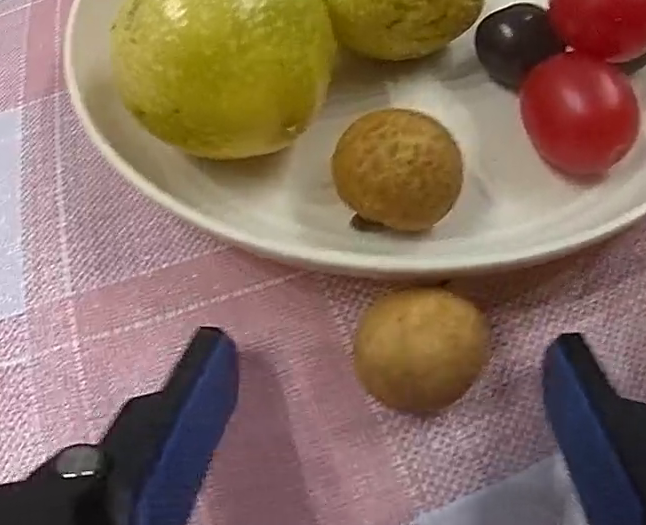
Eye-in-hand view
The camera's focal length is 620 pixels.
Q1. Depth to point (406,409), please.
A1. 115 millimeters

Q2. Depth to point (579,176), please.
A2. 143 millimeters

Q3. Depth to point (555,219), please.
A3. 138 millimeters

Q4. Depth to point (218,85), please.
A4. 119 millimeters

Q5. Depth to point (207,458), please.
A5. 102 millimeters

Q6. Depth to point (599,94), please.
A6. 126 millimeters

